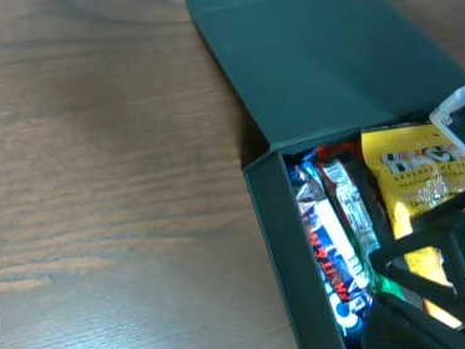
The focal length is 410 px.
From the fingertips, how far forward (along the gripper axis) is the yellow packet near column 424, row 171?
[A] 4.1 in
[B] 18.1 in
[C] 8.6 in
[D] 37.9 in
C

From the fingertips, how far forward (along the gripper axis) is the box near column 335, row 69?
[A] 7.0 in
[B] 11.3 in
B

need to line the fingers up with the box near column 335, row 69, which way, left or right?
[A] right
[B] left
A

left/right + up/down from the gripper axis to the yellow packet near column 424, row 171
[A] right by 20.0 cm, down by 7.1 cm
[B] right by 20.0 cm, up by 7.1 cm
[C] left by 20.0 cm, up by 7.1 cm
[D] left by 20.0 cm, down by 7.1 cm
A

